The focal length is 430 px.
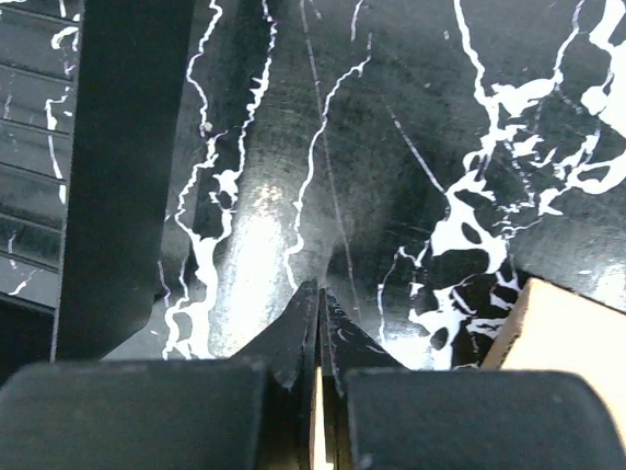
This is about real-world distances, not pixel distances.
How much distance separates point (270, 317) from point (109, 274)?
57 mm

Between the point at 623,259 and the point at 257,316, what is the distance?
0.138 meters

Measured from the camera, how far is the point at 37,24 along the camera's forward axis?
16.9 centimetres

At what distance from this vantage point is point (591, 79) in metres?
0.137

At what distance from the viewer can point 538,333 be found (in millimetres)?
155

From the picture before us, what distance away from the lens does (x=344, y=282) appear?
0.166m

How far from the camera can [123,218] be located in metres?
0.131

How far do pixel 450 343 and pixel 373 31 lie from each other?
4.65 inches

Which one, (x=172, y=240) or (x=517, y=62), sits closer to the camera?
(x=517, y=62)

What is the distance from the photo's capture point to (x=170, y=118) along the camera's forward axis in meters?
0.151

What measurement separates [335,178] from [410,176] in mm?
28

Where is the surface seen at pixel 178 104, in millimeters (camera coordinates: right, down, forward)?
(-49, -47, 156)

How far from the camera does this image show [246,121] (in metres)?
0.161

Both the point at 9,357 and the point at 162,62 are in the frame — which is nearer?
the point at 162,62

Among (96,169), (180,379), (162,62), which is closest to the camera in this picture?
(180,379)

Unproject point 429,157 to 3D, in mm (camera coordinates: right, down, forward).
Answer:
(42, -28, 151)

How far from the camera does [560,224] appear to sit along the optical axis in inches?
5.79

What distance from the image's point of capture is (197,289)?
0.179 m

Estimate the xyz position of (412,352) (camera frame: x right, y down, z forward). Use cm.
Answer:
(2.0, 2.4, 8.5)

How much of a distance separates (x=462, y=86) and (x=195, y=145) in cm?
10.1

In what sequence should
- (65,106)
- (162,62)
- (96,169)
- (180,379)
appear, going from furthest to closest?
1. (65,106)
2. (162,62)
3. (96,169)
4. (180,379)

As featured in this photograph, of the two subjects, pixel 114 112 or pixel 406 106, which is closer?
pixel 114 112
